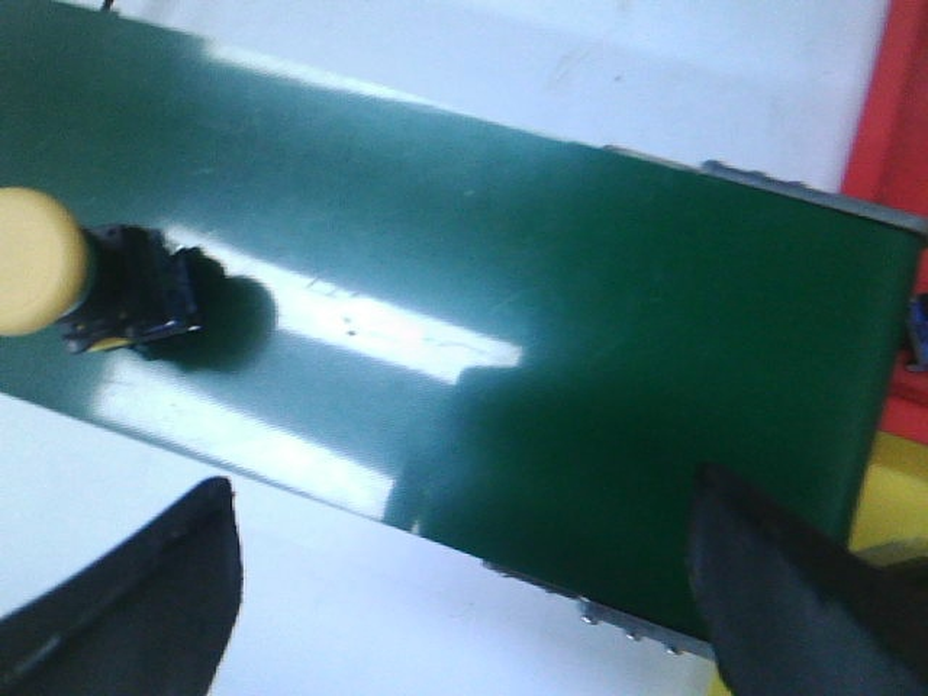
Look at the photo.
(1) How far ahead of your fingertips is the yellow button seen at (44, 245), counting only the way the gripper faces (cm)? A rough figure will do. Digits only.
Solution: 6
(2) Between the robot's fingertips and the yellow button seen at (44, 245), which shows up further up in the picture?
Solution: the yellow button seen at (44, 245)
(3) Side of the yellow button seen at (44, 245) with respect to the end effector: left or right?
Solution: left
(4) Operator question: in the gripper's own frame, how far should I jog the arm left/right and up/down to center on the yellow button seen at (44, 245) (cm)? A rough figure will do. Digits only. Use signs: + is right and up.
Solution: -10, 3
